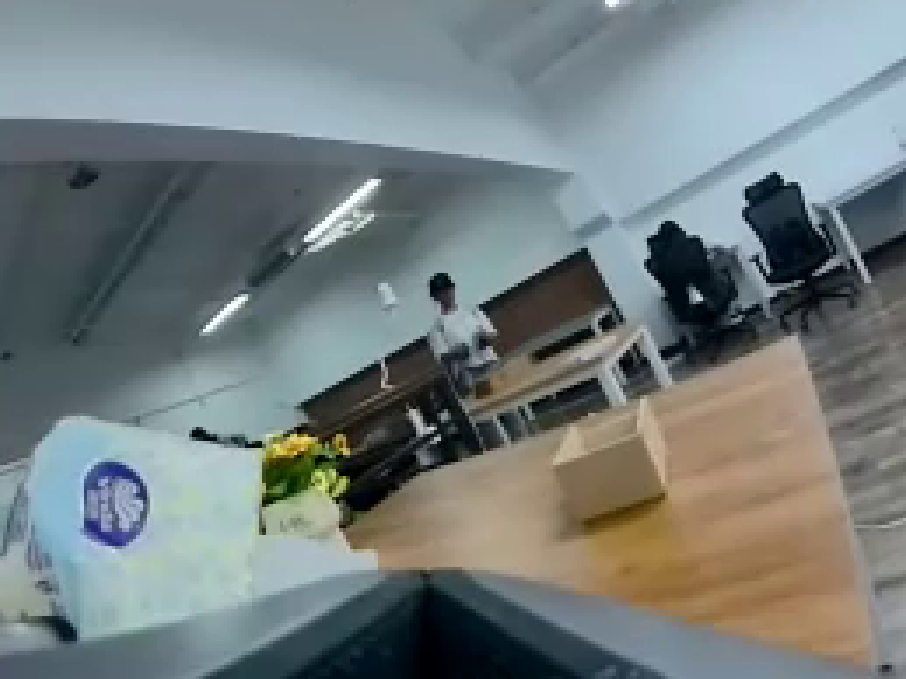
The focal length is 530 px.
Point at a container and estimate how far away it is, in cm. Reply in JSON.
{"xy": [610, 467], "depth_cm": 59.4}
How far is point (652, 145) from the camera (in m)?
4.984
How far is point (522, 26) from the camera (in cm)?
414.9
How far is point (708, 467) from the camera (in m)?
0.597
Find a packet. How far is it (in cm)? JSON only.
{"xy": [141, 526], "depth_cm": 13.5}
